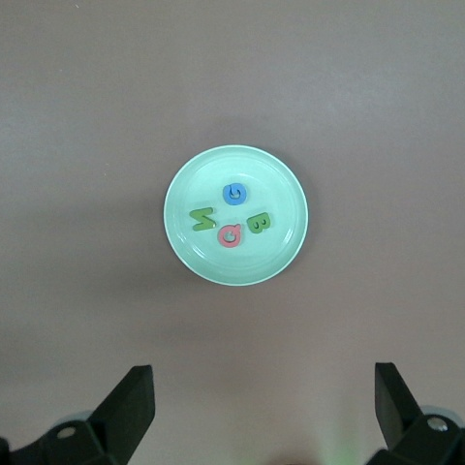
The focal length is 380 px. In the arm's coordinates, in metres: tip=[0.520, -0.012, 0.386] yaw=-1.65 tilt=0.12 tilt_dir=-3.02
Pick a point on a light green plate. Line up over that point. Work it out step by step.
Light green plate: at (235, 210)
Where the gripper would land: (272, 214)
Offset right in the image ≈ -0.053 m
Offset up in the image ≈ 0.006 m
Image right, in the arm's axes = (cos(yaw), sin(yaw)) = (cos(-1.65), sin(-1.65)) = (-0.079, -0.997)
Image up, in the arm's axes = (-sin(yaw), cos(yaw)) = (0.997, -0.079)
Move = offset right · image right + offset up · image up = -0.053 · (-0.079, -0.997) + 0.006 · (0.997, -0.079) = (0.010, 0.052) m
New position = tip + move = (0.520, -0.012) + (0.010, 0.052) = (0.530, 0.040) m
Length of the move = √(0.010² + 0.052²) = 0.053 m
Already lined up (within 0.02 m)? 0.053 ≥ 0.02, so no
